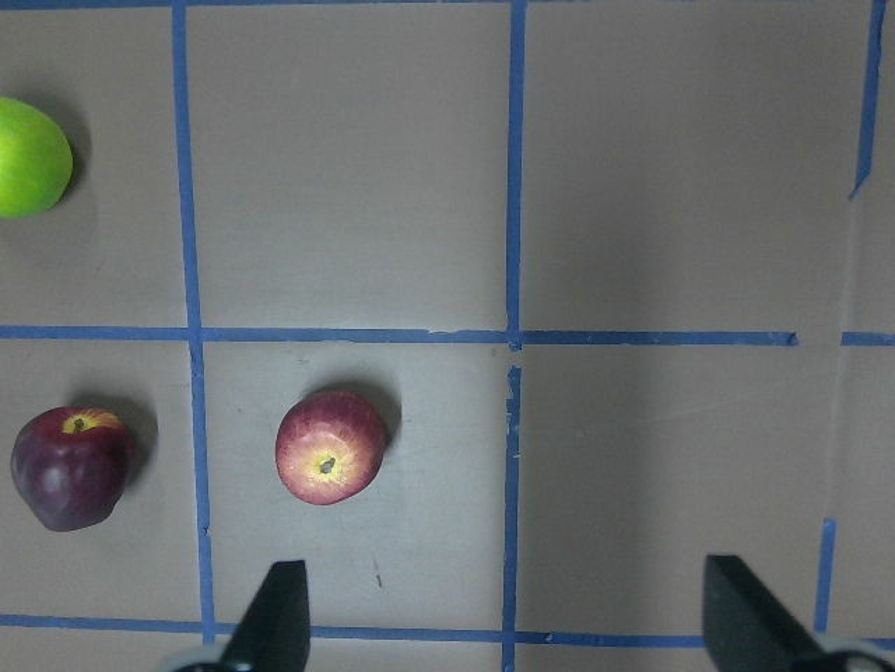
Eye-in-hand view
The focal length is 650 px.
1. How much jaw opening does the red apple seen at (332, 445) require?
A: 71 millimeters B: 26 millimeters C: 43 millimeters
A
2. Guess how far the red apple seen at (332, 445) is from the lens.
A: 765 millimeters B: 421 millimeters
B
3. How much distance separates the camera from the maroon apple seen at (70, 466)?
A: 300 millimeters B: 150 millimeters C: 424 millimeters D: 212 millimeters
C
